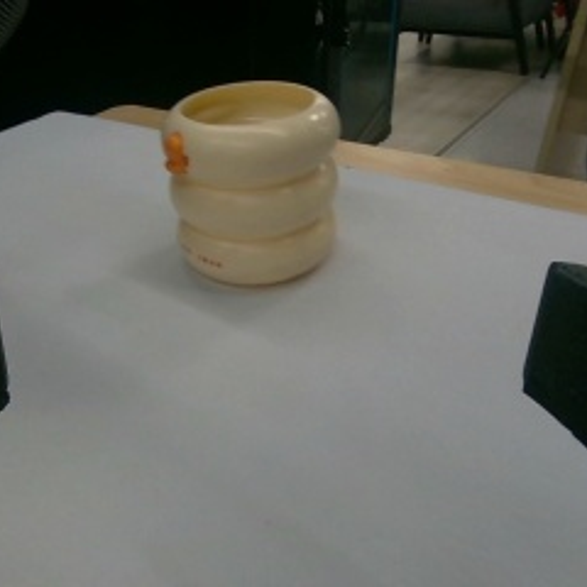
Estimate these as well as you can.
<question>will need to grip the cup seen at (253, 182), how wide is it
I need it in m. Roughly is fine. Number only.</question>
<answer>0.10</answer>
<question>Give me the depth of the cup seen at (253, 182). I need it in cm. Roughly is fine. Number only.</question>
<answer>28</answer>
